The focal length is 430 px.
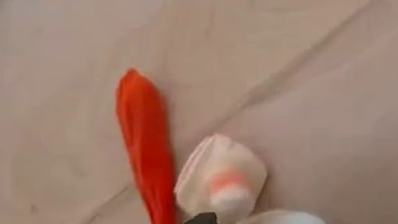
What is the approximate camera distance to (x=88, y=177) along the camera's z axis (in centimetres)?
16.1

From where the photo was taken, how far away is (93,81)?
16.8 cm

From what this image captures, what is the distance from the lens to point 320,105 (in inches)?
5.36

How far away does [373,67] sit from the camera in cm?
13.2

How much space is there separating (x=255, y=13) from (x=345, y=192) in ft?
0.223

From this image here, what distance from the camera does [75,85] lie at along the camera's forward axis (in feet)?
0.560

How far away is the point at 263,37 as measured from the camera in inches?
5.83

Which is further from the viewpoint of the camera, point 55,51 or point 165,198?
point 55,51

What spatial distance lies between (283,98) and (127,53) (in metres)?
0.060

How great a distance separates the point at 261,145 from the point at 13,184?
9.6cm

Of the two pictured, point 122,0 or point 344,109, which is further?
point 122,0

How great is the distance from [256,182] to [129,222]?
0.159ft

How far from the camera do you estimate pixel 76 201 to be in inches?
6.34

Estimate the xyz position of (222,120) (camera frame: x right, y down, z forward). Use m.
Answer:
(0.008, 0.003, 0.147)

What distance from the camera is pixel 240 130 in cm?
14.4

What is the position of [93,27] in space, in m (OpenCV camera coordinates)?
(-0.038, -0.031, 0.173)

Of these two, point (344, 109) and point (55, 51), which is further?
point (55, 51)

